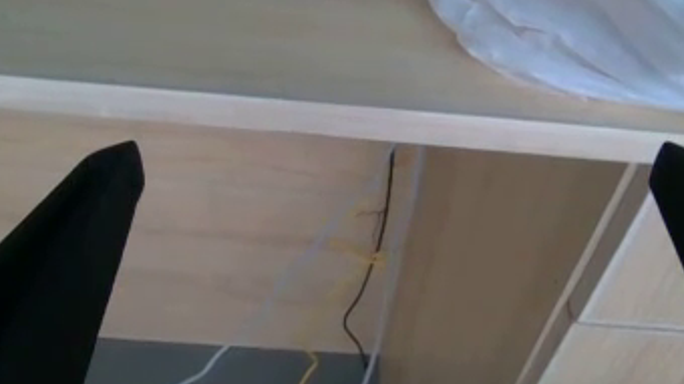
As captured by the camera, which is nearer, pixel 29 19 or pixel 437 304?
pixel 29 19

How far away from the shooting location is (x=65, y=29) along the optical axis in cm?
32.6

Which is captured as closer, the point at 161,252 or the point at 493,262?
the point at 493,262

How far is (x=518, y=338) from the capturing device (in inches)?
19.55

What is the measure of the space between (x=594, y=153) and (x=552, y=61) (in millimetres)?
48

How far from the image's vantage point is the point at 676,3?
252 mm

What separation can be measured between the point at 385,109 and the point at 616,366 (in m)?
0.271

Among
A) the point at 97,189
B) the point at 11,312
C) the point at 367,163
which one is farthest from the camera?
the point at 367,163

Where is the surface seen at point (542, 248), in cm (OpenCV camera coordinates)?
(14.1, 4.0, 46.2)

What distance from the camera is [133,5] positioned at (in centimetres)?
34.8

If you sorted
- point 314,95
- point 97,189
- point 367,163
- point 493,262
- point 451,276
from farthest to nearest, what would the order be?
1. point 367,163
2. point 451,276
3. point 493,262
4. point 314,95
5. point 97,189

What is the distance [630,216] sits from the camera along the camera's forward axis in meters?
0.354

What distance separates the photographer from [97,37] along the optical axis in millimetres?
324

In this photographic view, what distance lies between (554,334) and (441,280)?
31.4cm

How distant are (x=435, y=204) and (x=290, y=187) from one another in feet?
0.791

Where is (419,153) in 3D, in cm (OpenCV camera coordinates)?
(10.5, -4.9, 88.2)

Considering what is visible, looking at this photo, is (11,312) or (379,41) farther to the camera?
(379,41)

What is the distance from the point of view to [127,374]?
3.825ft

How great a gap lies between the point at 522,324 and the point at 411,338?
413 mm

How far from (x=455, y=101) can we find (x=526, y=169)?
216mm

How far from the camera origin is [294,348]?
1.224 m

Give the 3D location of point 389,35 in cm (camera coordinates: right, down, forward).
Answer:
(2.6, -8.1, 34.8)

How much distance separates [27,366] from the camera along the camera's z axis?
0.086 m
